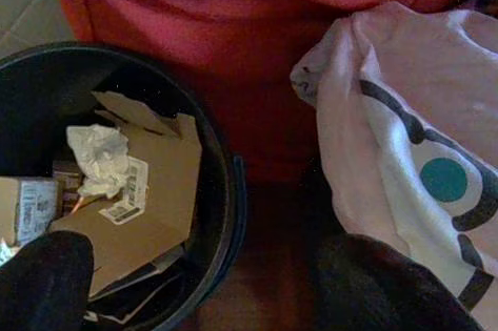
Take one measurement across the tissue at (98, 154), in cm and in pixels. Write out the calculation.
Actual size ≈ 8.3 cm
Edge pixels: (96, 125), (101, 193)
Size in the image = √((101 − 96)² + (193 − 125)²) = 68 px
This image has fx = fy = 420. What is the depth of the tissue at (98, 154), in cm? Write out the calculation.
Distance = focal length × actual size / size in the image = 420 × 8.3 / 68 = 51.3 cm
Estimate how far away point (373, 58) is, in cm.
27.9
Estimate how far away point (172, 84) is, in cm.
38.2
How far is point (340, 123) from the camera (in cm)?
29.2
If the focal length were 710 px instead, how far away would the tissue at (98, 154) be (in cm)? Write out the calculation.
Distance = focal length × actual size / size in the image = 710 × 8.3 / 68 = 86.7 cm
